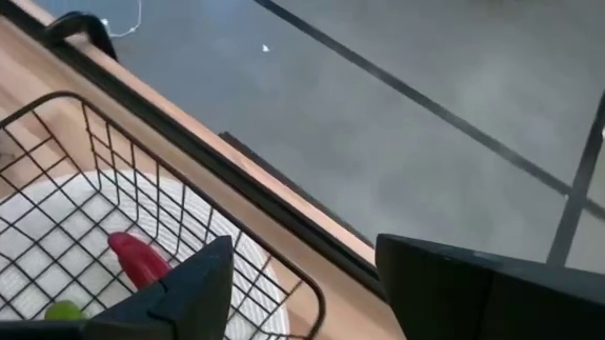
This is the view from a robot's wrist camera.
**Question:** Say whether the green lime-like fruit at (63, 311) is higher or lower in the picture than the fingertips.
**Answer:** lower

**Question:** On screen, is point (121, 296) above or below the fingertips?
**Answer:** below

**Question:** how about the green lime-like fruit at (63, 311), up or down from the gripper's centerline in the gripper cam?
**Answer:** down

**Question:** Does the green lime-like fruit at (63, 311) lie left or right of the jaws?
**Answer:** left

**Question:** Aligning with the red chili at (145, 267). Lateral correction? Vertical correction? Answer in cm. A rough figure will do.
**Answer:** left 13, down 12

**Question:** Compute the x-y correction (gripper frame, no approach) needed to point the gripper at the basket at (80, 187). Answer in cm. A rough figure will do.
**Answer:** left 23, down 8

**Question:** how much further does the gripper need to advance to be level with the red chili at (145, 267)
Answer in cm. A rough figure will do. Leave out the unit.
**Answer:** 18

